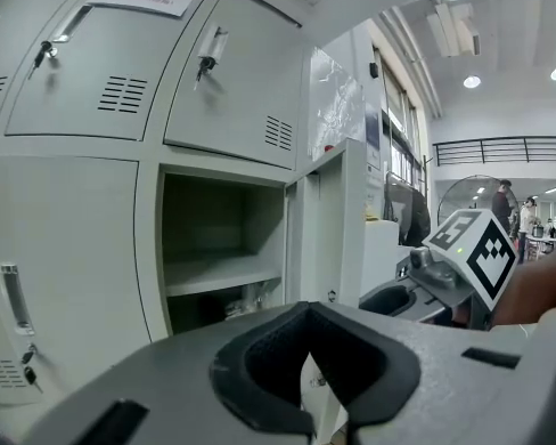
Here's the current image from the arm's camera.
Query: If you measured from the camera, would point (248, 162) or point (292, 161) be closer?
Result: point (248, 162)
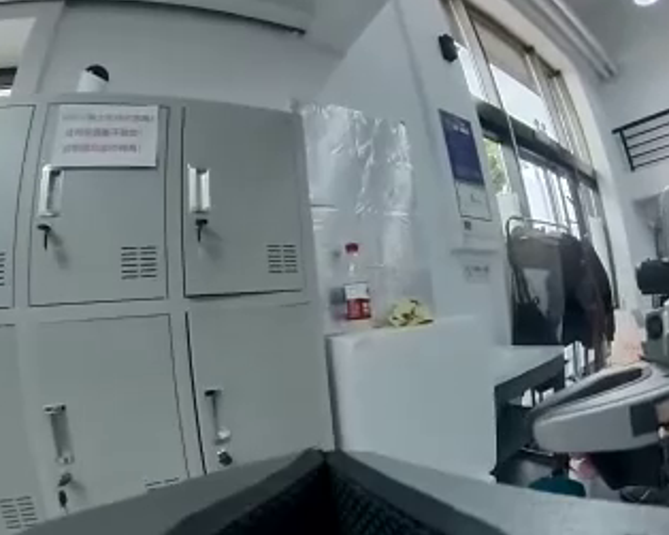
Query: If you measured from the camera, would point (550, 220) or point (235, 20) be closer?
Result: point (235, 20)
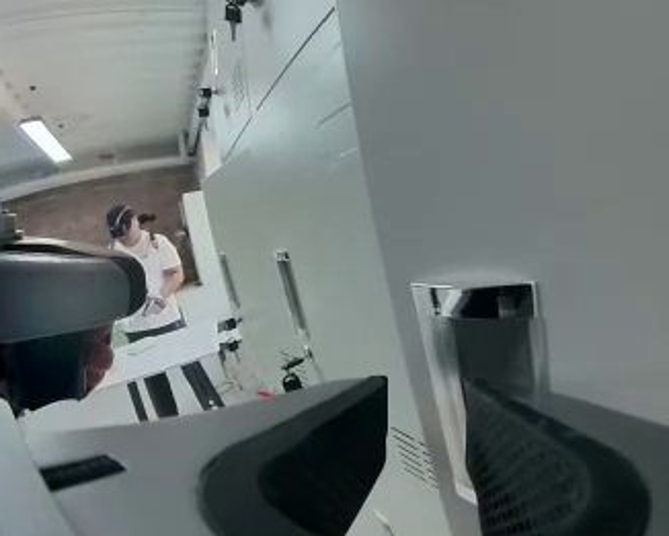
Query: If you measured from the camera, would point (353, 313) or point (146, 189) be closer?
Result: point (353, 313)
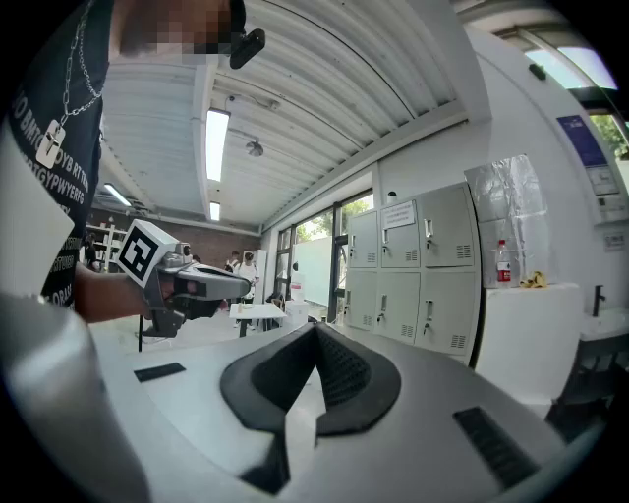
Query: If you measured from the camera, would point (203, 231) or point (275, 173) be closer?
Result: point (275, 173)
